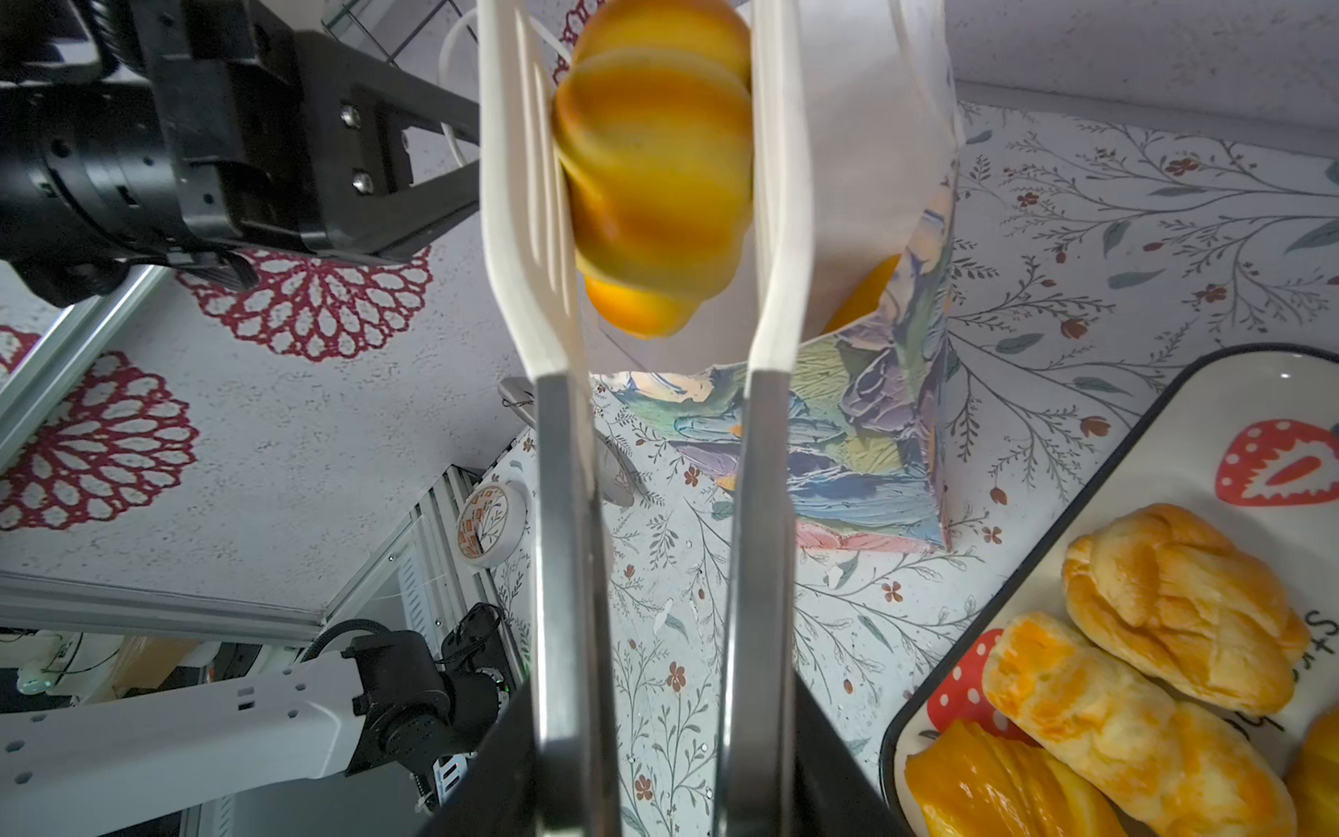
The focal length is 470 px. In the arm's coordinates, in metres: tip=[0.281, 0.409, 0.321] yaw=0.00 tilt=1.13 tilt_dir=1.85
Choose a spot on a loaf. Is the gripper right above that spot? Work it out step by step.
Loaf: pixel (1169, 762)
Spot straight below the gripper: (660, 674)
Error right in the picture ≈ 0.122 m
Error up in the picture ≈ -0.020 m
Picture right, in the arm's axes = (cos(yaw), sin(yaw)) = (cos(0.00), sin(0.00)) = (1.000, 0.000)
Picture up, in the arm's axes = (-sin(yaw), cos(yaw)) = (0.000, 1.000)
Move = error right × picture right + error up × picture up = 0.122 × (1.000, 0.000) + (-0.020) × (0.000, 1.000) = (0.122, -0.020) m
New position = tip + move = (0.281, 0.409) + (0.122, -0.020) = (0.403, 0.389) m
Distance to move = √(0.122² + (-0.020)²) = 0.124 m
Lined up (within 0.02 m)? 0.124 ≥ 0.02, so no
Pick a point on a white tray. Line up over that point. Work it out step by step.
White tray: pixel (1211, 411)
Spot straight below the gripper: (660, 674)
Error right in the picture ≈ 0.224 m
Error up in the picture ≈ 0.143 m
Picture right, in the arm's axes = (cos(yaw), sin(yaw)) = (cos(0.00), sin(0.00)) = (1.000, 0.000)
Picture up, in the arm's axes = (-sin(yaw), cos(yaw)) = (0.000, 1.000)
Move = error right × picture right + error up × picture up = 0.224 × (1.000, 0.000) + 0.143 × (0.000, 1.000) = (0.224, 0.143) m
New position = tip + move = (0.281, 0.409) + (0.224, 0.143) = (0.505, 0.552) m
Distance to move = √(0.224² + 0.143²) = 0.266 m
Already lined up (within 0.02 m)? 0.266 ≥ 0.02, so no
